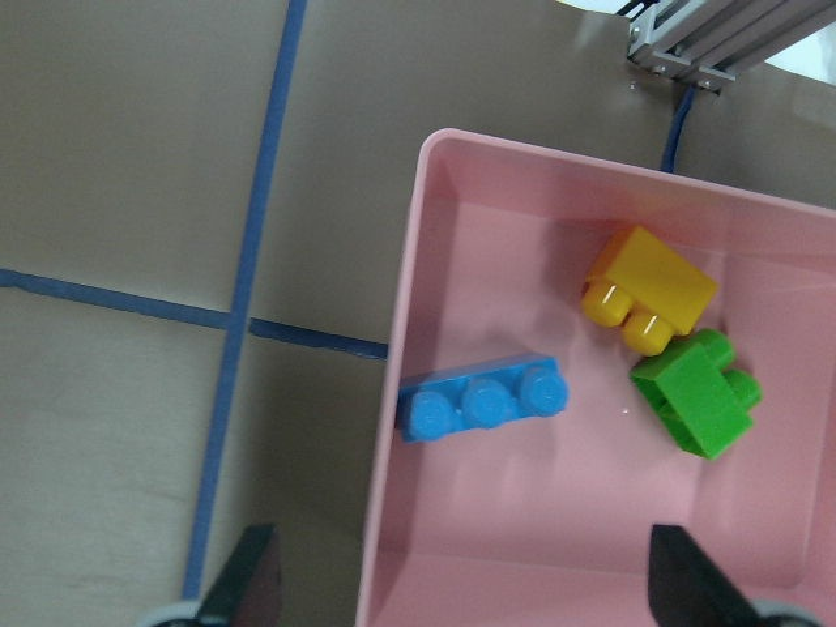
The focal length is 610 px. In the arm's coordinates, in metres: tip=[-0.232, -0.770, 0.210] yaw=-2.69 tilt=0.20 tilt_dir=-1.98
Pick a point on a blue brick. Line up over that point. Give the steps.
Blue brick: pixel (489, 395)
Spot straight below the gripper: (400, 430)
Error right in the picture ≈ 0.046 m
Error up in the picture ≈ 0.019 m
Picture right, in the arm's axes = (cos(yaw), sin(yaw)) = (cos(-2.69), sin(-2.69)) = (-0.900, -0.436)
Picture up, in the arm's axes = (-sin(yaw), cos(yaw)) = (0.436, -0.900)
Move = error right × picture right + error up × picture up = 0.046 × (-0.900, -0.436) + 0.019 × (0.436, -0.900) = (-0.033, -0.037) m
New position = tip + move = (-0.232, -0.770) + (-0.033, -0.037) = (-0.265, -0.807) m
Distance to move = √((-0.033)² + (-0.037)²) = 0.050 m
Lined up already (within 0.02 m)? 0.050 ≥ 0.02, so no
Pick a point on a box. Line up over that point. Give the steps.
Box: pixel (517, 523)
Spot straight below the gripper: (400, 430)
Error right in the picture ≈ 0.080 m
Error up in the picture ≈ -0.070 m
Picture right, in the arm's axes = (cos(yaw), sin(yaw)) = (cos(-2.69), sin(-2.69)) = (-0.900, -0.436)
Picture up, in the arm's axes = (-sin(yaw), cos(yaw)) = (0.436, -0.900)
Move = error right × picture right + error up × picture up = 0.080 × (-0.900, -0.436) + (-0.070) × (0.436, -0.900) = (-0.103, 0.028) m
New position = tip + move = (-0.232, -0.770) + (-0.103, 0.028) = (-0.335, -0.742) m
Distance to move = √((-0.103)² + 0.028²) = 0.107 m
Lined up already (within 0.02 m)? 0.107 ≥ 0.02, so no
